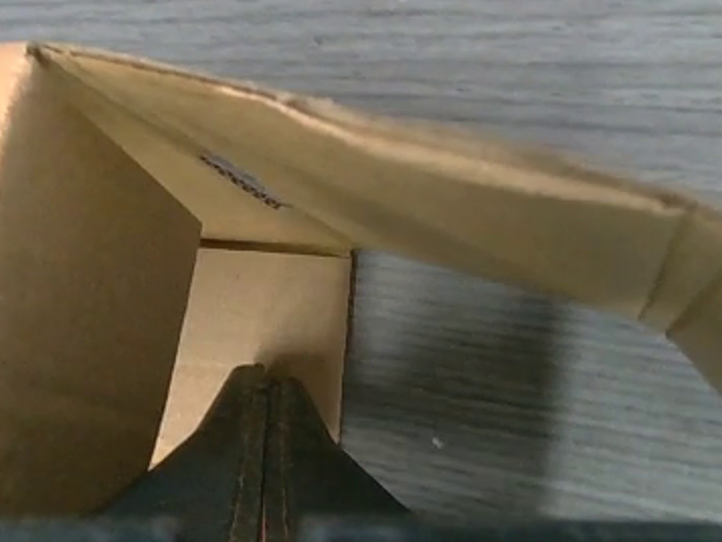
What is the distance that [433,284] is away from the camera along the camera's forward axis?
0.478ft

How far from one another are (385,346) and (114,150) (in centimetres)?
7.6

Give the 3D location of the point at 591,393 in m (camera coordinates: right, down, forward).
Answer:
(0.039, 0.021, 0.138)

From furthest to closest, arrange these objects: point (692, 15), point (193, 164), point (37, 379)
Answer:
1. point (692, 15)
2. point (193, 164)
3. point (37, 379)

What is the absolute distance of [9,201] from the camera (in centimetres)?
6.8

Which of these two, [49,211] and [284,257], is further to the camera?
[284,257]

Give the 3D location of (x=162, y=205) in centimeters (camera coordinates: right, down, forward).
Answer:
(-2.5, -0.8, 9.8)

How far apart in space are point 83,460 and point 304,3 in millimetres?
103

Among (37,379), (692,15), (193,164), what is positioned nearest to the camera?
(37,379)

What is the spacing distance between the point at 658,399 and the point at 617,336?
0.039ft

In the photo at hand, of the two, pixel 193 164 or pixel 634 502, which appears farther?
pixel 634 502

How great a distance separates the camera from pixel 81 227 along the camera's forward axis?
0.08 meters

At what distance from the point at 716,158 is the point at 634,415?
0.04 m

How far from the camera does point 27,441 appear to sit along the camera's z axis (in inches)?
2.85

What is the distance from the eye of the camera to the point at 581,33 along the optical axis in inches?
5.48

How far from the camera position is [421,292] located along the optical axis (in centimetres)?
14.6

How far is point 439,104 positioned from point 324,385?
0.06 metres

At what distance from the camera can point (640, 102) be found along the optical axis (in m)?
0.14

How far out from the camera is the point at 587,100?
13.9cm

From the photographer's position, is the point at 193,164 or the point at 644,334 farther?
the point at 644,334

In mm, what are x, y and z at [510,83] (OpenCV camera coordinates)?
(26, -33, 143)

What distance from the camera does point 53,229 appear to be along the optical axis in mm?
75
